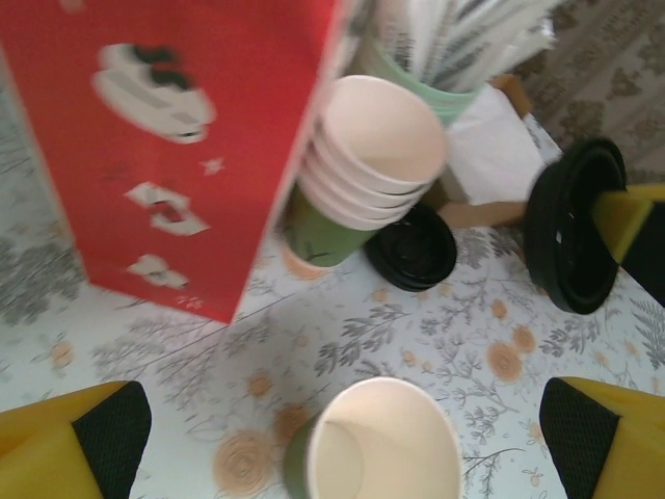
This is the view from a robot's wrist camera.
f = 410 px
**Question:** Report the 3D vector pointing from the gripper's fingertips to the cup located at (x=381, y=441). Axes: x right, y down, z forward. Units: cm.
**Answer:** [3.0, 9.9, 18.7]

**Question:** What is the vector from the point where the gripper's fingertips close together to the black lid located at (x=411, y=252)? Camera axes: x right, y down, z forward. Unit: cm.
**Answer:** [7.2, -3.2, 30.0]

